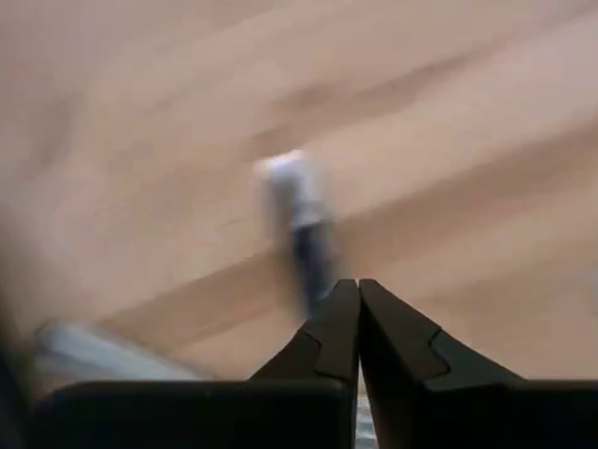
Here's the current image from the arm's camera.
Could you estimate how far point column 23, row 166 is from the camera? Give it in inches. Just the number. 6.9
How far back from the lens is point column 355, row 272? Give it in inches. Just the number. 7.0
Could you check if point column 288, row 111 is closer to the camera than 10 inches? yes
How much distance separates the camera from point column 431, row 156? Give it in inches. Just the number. 6.9
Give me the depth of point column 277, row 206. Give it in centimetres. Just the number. 17.6
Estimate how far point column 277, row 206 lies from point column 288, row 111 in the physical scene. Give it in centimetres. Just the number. 4.1
